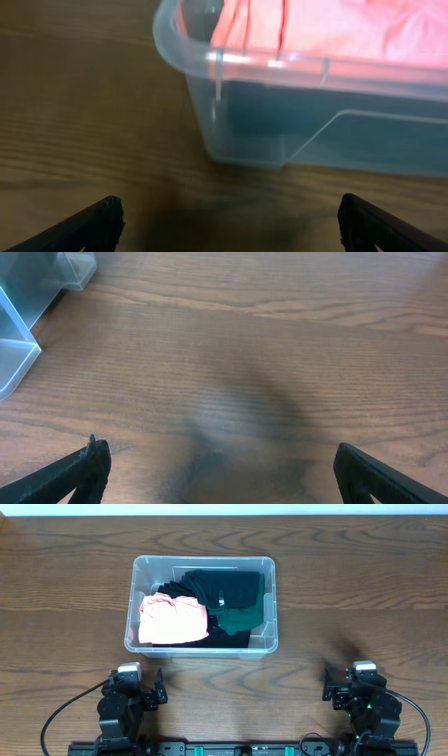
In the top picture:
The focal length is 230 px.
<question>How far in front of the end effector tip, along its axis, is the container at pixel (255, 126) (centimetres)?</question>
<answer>About 6.4 centimetres</answer>
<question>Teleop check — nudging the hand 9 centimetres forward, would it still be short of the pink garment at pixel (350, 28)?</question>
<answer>No</answer>
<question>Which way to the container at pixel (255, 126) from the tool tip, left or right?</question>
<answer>Right</answer>
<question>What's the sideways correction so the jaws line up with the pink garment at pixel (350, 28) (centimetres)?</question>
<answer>Right: 7.3 centimetres</answer>
